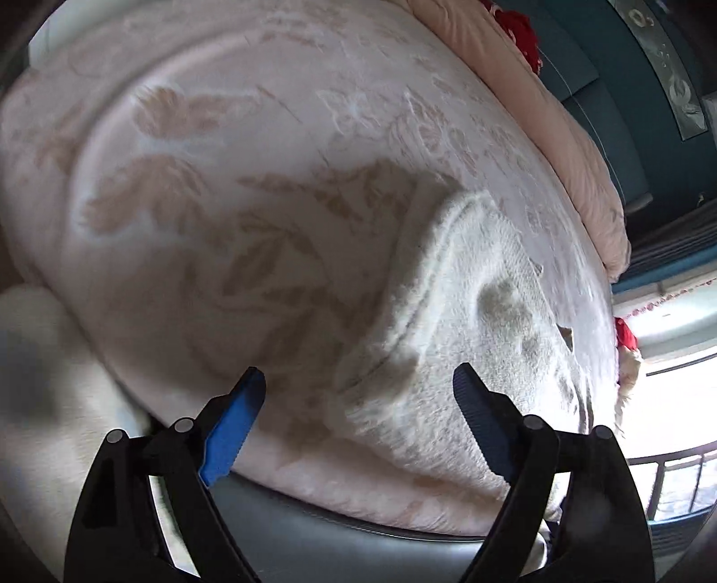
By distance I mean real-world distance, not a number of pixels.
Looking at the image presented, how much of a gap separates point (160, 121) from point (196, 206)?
0.066m

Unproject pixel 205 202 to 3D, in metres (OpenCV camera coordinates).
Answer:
(-0.074, -0.044, 0.114)

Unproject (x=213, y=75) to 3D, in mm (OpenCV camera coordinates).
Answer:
(-100, -150, 126)

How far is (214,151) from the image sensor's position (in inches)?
4.75

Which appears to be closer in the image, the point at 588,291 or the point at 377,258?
the point at 377,258

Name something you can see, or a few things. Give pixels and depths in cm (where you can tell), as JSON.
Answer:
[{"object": "rolled pink quilt", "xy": [578, 134]}, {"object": "pink flowered bedspread", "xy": [215, 189], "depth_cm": 11.8}, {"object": "small cream knitted sweater", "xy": [466, 323]}]

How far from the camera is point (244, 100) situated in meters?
0.137

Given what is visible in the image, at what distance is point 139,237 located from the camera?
0.093 m

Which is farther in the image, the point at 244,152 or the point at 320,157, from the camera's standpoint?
the point at 320,157

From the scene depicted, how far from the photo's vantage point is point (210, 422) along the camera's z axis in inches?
2.70

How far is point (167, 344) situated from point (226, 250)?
1.98 inches

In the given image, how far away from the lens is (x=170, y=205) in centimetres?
10.3

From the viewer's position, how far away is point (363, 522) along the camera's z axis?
0.127 meters

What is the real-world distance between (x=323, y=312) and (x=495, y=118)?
61.6 cm

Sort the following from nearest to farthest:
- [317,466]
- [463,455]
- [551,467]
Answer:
1. [551,467]
2. [317,466]
3. [463,455]

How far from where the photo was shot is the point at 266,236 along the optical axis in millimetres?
129

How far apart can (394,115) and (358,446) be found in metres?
0.277

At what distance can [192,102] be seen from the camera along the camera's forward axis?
0.115 m
